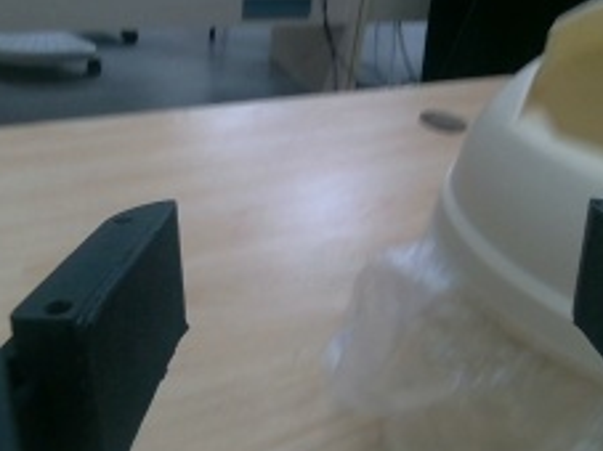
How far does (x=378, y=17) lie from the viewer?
1.73 meters

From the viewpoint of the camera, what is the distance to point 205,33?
7.793ft

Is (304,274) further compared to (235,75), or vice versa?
(235,75)

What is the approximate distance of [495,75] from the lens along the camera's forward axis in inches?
62.95

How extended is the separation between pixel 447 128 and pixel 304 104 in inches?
5.61

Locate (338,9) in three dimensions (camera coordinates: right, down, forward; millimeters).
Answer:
(109, -633, 1660)

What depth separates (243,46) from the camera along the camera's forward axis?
2.30 metres

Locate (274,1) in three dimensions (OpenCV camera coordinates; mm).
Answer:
(-72, -616, 1563)

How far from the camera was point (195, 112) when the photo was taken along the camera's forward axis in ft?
1.71

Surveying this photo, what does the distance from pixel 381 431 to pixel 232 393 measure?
0.07m

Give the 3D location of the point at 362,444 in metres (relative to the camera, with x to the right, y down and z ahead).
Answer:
(0.029, 0.102, 0.270)

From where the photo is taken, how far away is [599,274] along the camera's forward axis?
0.10 metres

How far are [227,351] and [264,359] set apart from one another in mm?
20

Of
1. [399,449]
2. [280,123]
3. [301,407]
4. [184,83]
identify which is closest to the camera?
[399,449]

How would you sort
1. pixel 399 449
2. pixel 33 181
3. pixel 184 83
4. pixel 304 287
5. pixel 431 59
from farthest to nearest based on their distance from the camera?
pixel 184 83 → pixel 431 59 → pixel 33 181 → pixel 304 287 → pixel 399 449

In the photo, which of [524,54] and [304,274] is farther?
[524,54]

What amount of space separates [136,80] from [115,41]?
375 mm

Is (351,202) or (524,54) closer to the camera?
(351,202)

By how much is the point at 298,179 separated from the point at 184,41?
2.00m

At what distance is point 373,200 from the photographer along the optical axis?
43.7cm

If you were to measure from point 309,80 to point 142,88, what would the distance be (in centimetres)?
55.6

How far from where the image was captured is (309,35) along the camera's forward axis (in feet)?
6.28

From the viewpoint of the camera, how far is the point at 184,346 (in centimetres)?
30.3
